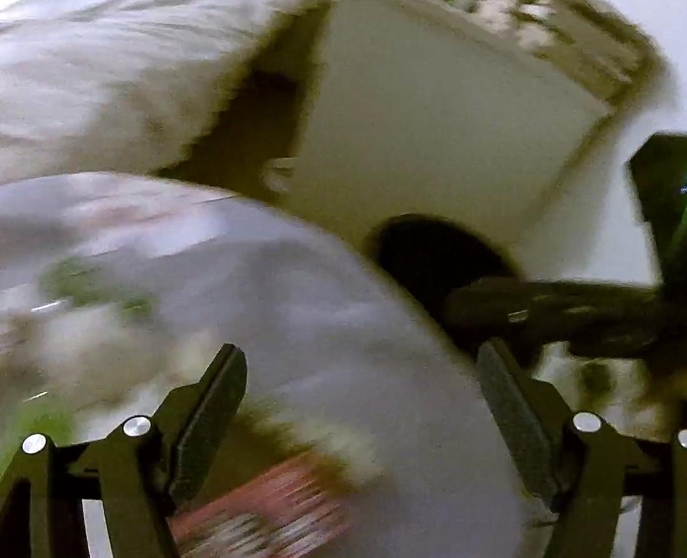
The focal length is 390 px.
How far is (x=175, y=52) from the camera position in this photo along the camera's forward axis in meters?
0.669

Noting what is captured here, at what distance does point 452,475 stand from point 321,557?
0.342 ft

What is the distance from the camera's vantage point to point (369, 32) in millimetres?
550

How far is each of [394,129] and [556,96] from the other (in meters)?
0.335

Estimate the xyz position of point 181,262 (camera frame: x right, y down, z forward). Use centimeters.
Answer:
(-11.9, -1.0, 26.6)

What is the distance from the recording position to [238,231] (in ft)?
0.981

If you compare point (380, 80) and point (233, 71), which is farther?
point (233, 71)

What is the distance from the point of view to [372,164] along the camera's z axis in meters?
0.761

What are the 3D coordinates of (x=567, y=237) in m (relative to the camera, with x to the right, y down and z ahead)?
(0.489, -0.083, 0.742)

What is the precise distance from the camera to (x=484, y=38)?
53.2 centimetres

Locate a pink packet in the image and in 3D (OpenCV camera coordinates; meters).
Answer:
[264,528], at (-0.040, 0.122, 0.157)

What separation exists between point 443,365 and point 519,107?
0.588m

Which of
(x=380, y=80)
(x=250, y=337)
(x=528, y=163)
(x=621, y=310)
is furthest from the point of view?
(x=528, y=163)

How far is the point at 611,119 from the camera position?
2.074ft

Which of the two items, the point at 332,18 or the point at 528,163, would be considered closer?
the point at 332,18

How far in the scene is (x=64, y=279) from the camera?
0.220 m

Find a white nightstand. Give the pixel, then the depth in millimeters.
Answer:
(434, 112), 663 millimeters

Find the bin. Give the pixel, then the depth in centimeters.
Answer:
(434,257), 58.4 centimeters

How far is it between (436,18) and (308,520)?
2.199 feet

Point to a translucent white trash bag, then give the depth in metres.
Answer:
[220, 282], 0.267 metres

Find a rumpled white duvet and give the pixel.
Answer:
[56,49]

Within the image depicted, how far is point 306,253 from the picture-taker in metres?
0.309
